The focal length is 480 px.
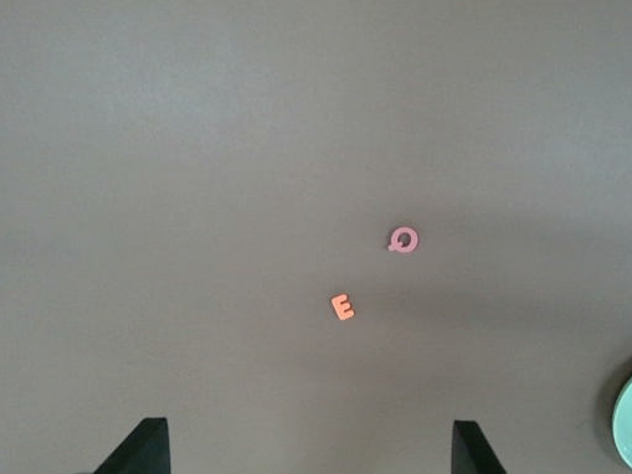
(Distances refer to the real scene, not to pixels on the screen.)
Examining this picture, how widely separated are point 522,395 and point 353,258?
306 mm

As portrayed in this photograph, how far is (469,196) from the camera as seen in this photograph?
1.955ft

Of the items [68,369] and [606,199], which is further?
[68,369]

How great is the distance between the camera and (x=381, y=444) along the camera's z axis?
26.02 inches

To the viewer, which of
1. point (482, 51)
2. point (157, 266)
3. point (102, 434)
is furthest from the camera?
point (102, 434)

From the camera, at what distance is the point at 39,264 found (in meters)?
0.634

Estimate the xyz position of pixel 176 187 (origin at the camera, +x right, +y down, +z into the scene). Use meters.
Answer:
(-0.171, -0.060, 0.609)

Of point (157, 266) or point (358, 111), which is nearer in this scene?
point (358, 111)

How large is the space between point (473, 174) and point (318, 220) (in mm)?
201

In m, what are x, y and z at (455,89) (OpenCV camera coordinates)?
(0.166, -0.175, 0.575)

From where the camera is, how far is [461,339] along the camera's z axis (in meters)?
0.629

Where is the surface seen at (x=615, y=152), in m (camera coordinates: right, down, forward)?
(0.370, -0.105, 0.579)

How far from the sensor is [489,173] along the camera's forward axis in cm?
59.0

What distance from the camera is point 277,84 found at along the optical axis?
58.3 centimetres

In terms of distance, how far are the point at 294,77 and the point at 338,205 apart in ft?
0.523

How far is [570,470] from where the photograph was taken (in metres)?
0.657

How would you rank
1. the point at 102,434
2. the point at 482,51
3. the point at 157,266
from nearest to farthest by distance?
1. the point at 482,51
2. the point at 157,266
3. the point at 102,434

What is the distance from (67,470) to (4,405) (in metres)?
0.128

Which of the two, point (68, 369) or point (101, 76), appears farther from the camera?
point (68, 369)

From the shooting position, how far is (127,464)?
121 mm

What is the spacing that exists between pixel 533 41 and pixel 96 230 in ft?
1.902

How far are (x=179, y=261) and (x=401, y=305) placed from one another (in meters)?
0.293

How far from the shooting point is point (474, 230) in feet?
1.978
